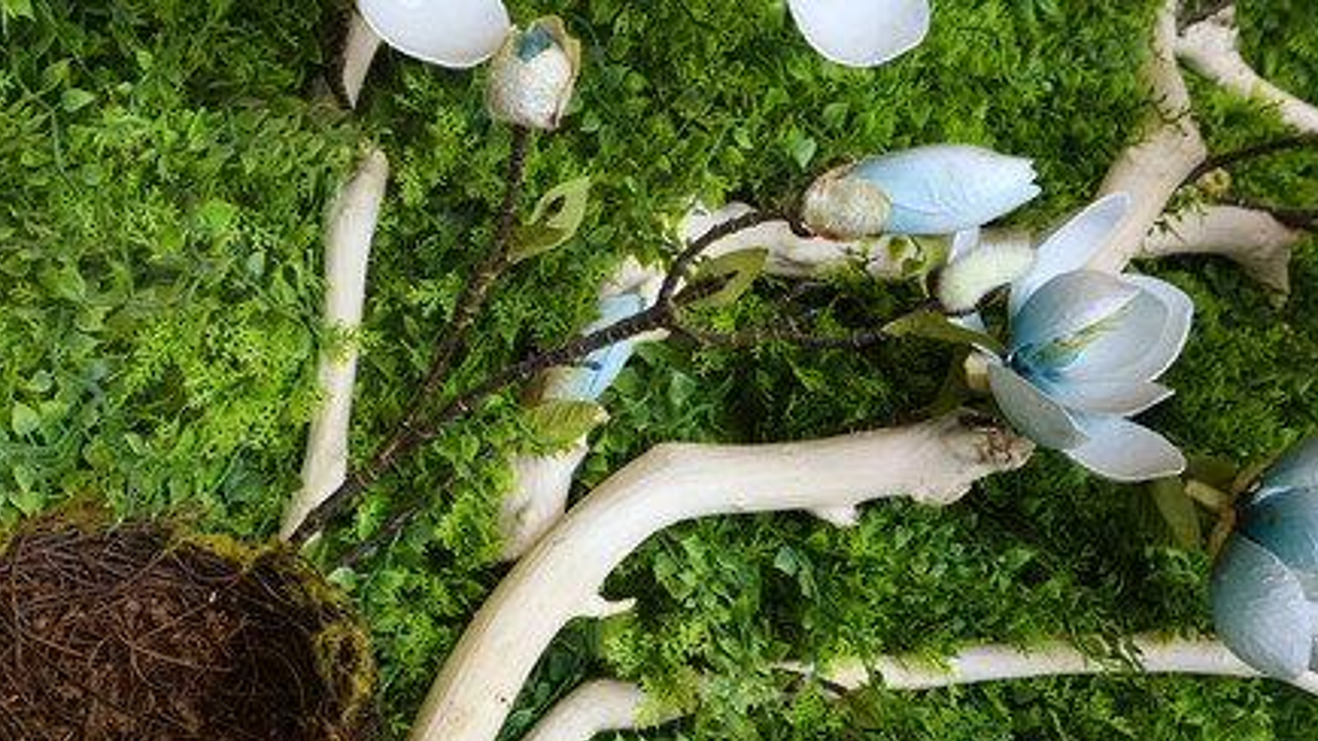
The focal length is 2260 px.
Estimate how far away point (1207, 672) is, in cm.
93.7
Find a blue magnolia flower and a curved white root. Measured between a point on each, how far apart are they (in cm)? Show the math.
Blue magnolia flower: at (1088, 350), depth ≈ 82.2 cm
Curved white root: at (618, 536), depth ≈ 82.7 cm
Offset in the image plane ≈ 18.4 cm
Depth offset = 82.7 - 82.2 = 0.5 cm
Distance = sqrt(offset in the image plane^2 + depth offset^2) = sqrt(18.4^2 + 0.5^2) = 18.4 cm
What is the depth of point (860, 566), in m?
0.89
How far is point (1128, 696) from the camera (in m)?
0.94
